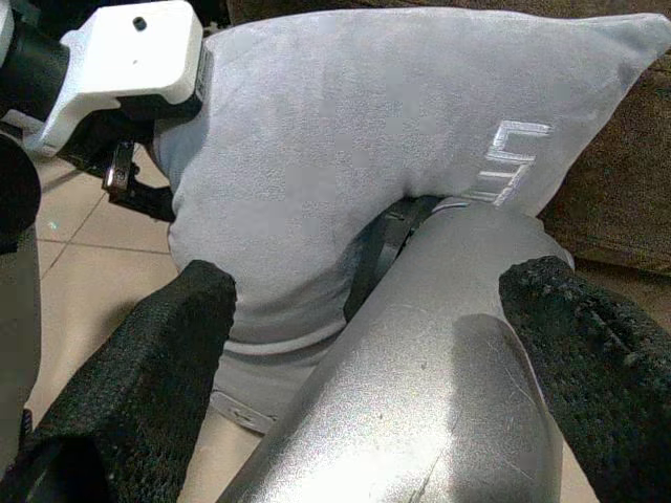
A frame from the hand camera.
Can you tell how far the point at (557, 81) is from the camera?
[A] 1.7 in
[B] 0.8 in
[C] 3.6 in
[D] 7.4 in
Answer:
D
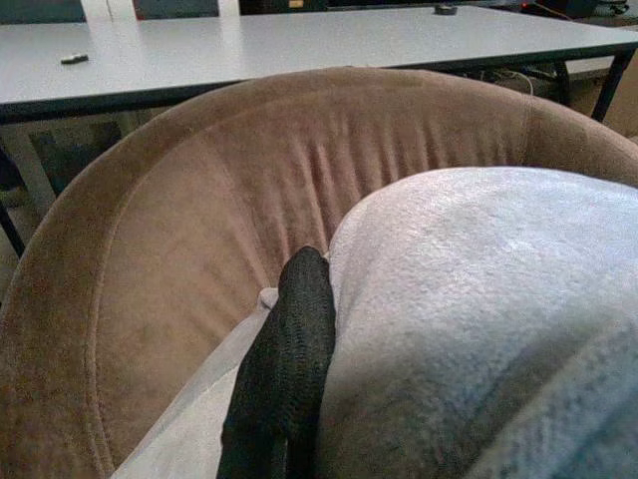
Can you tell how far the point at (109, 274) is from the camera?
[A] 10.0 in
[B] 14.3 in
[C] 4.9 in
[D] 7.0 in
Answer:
B
